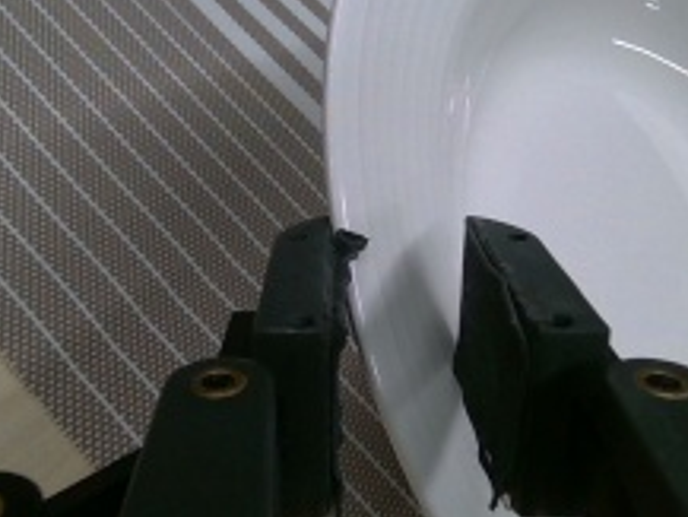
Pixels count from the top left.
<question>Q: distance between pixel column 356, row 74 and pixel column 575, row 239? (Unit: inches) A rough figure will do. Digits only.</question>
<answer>4</answer>
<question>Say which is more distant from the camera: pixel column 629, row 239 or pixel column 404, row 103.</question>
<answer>pixel column 629, row 239</answer>
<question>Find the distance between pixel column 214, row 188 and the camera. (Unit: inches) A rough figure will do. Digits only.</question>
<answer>10</answer>
